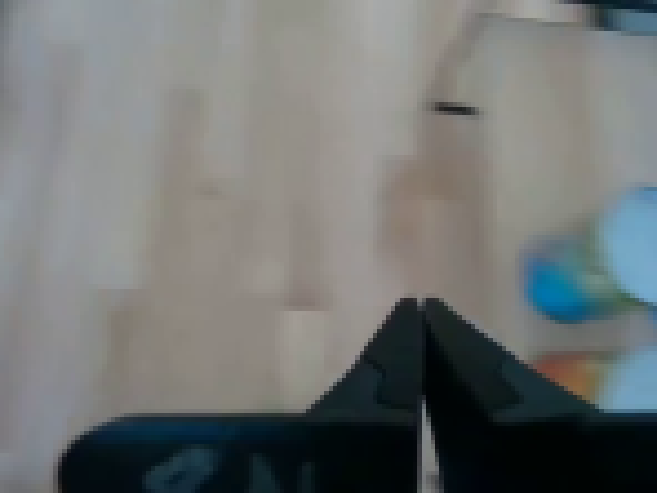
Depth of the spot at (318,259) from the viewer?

The depth at the spot at (318,259) is 45.9 cm.

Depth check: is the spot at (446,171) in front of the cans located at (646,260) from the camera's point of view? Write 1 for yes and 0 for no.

0

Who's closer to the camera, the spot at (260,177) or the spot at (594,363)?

Out of the spot at (260,177) and the spot at (594,363), closest to the camera is the spot at (594,363).

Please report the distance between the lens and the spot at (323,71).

The depth at the spot at (323,71) is 51.7 cm.

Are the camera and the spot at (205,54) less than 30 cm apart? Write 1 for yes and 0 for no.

0

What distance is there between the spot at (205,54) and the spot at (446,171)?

As the crow flies, the spot at (205,54) to the spot at (446,171) is 30.6 cm.

